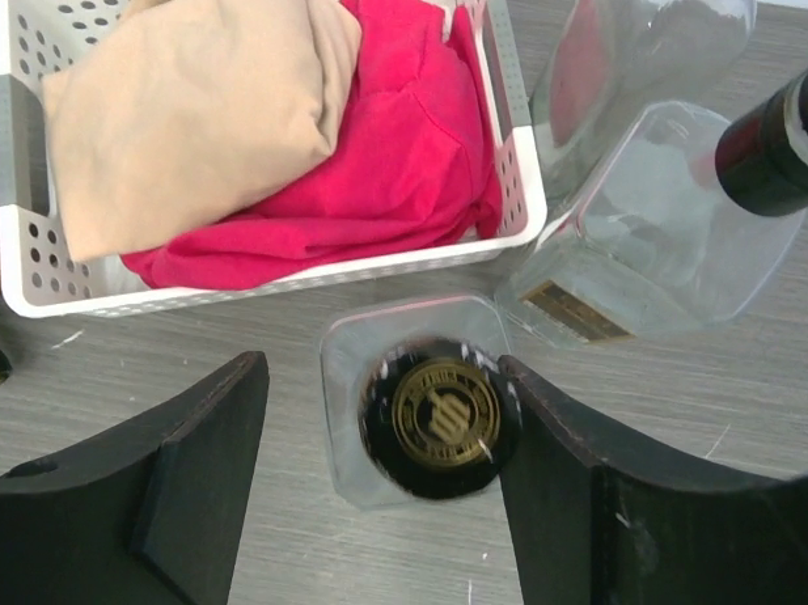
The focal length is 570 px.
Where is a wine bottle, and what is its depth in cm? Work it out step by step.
Location: (439, 422)
Edge pixels: (373, 368), (502, 465)
Size in pixels = √((502 - 373)² + (465 - 368)²) = 161 px
Real size ≈ 3.0 cm
Distance from the camera = focal length · real size / size in pixels = 570 · 3.0 / 161 = 10.6 cm
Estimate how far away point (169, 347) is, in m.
0.380
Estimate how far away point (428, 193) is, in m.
0.324
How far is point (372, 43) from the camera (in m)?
0.331
